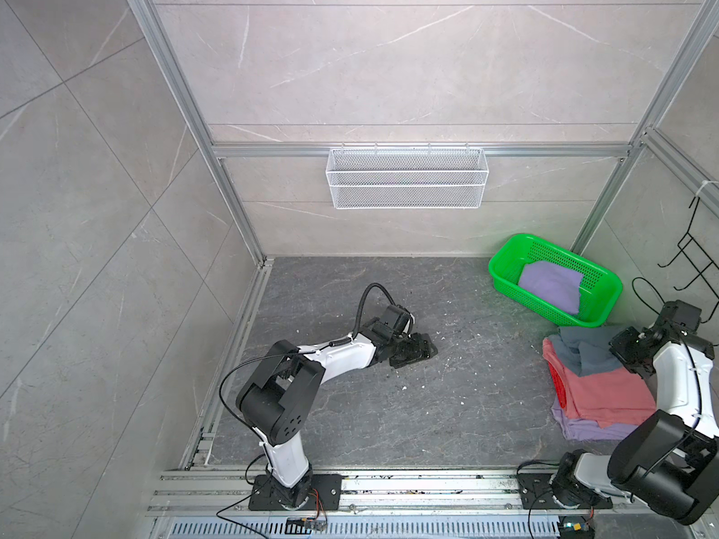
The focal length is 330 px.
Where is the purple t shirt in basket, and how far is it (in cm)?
(557, 287), 110.7 cm
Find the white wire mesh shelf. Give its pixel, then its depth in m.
(353, 175), 0.920 m
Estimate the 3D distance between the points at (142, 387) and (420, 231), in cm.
88.6
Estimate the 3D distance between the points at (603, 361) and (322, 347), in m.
0.65
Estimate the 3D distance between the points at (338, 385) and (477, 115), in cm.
82.2
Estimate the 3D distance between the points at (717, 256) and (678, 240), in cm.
9.0
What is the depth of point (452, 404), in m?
0.89
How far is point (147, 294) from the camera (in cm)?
73.8
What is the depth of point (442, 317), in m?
1.06
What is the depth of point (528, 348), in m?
0.99
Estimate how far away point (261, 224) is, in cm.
115.7
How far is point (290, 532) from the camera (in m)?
0.73
